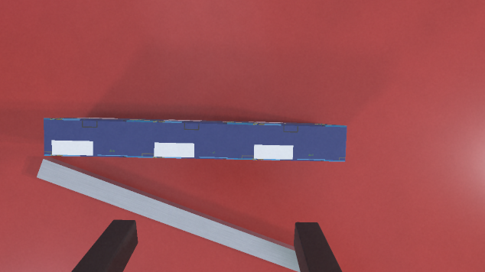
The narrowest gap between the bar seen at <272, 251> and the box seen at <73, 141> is 0.6 in.
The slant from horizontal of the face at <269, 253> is 0 degrees.
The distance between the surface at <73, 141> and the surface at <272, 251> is 5.7 in.
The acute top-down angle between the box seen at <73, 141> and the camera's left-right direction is 2 degrees.
